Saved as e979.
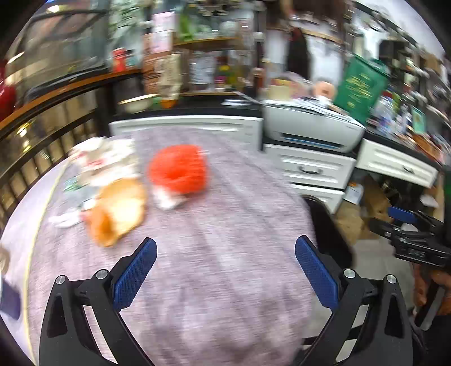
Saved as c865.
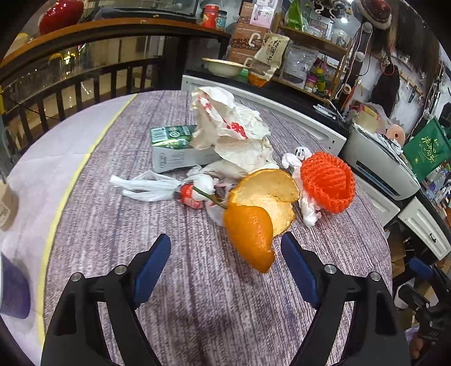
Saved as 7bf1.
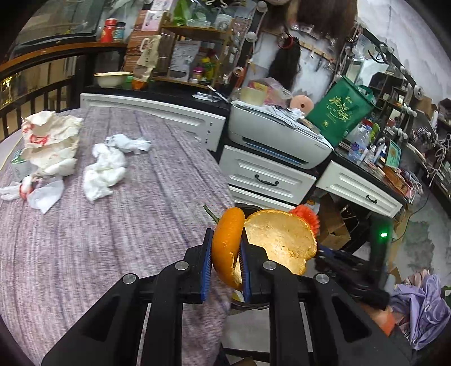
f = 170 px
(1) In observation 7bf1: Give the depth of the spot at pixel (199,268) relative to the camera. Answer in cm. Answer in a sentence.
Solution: In camera coordinates, the spot at pixel (199,268) has a depth of 7.7 cm.
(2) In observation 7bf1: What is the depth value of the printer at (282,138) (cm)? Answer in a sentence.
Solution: The z-distance from the camera to the printer at (282,138) is 57.7 cm.
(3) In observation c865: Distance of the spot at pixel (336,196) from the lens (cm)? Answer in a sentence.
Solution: Relative to the camera, the spot at pixel (336,196) sits at a depth of 17.6 cm.
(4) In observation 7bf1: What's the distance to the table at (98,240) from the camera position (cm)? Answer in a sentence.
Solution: The camera sees the table at (98,240) at a depth of 15.2 cm.
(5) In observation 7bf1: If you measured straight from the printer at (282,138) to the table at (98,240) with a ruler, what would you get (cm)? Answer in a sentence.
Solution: distance from the printer at (282,138) to the table at (98,240) is roughly 59.7 cm
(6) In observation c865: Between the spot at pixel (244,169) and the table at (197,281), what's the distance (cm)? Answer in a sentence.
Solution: The vector from the spot at pixel (244,169) to the table at (197,281) has a length of 11.7 cm.
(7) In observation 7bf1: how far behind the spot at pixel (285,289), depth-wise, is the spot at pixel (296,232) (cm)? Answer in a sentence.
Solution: How much farther the spot at pixel (296,232) is than the spot at pixel (285,289) from the camera: 7.9 cm.
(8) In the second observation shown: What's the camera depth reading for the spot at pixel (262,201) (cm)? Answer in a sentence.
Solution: Seen from the camera, the spot at pixel (262,201) lies at a depth of 17.4 cm.
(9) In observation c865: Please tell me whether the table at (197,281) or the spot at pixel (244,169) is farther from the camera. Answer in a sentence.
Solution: Of the pair the table at (197,281) and the spot at pixel (244,169), the one farther out is the spot at pixel (244,169).
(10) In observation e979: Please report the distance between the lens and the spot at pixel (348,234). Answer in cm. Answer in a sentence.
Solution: Measured from the camera, the spot at pixel (348,234) is 81.1 cm away.
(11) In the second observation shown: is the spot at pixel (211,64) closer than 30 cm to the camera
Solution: no
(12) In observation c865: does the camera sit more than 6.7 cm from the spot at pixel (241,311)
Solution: yes
